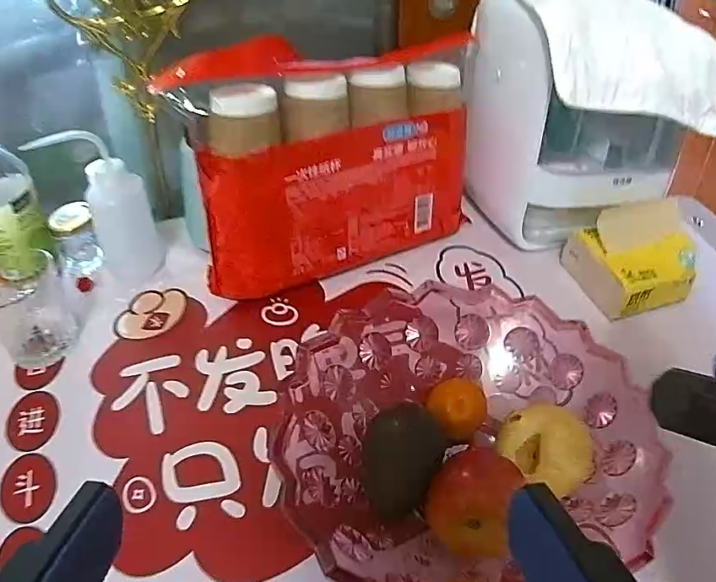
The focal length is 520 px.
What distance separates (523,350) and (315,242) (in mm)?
208

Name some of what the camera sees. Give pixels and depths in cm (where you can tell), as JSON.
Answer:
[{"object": "yellow pear-like fruit", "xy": [552, 448], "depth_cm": 30.7}, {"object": "red apple", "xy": [468, 503], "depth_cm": 28.7}, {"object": "mandarin", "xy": [457, 407], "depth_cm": 36.2}, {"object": "white appliance", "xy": [582, 131], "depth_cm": 47.5}, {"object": "pink glass fruit plate", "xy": [607, 367]}, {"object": "dark avocado", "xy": [396, 452], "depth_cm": 31.4}]

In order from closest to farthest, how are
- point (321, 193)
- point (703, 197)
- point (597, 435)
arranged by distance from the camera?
point (597, 435) → point (321, 193) → point (703, 197)

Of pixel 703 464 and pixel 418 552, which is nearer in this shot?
pixel 418 552

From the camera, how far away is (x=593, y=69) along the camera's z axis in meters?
0.404

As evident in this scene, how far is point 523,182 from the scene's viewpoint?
501 millimetres

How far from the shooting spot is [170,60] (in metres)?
0.503

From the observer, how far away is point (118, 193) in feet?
1.473

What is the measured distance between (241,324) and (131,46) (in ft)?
1.066

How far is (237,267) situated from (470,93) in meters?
0.322

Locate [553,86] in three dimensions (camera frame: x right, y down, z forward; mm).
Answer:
(177, -185, 419)

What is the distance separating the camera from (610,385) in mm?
358

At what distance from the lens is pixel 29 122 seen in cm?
48.0

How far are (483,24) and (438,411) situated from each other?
0.393 metres

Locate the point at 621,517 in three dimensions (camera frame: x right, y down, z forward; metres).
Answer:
(0.176, 0.141, 0.284)

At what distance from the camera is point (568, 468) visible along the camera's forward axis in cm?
30.3

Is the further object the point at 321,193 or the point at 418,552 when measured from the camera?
the point at 321,193

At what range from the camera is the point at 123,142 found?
547 mm
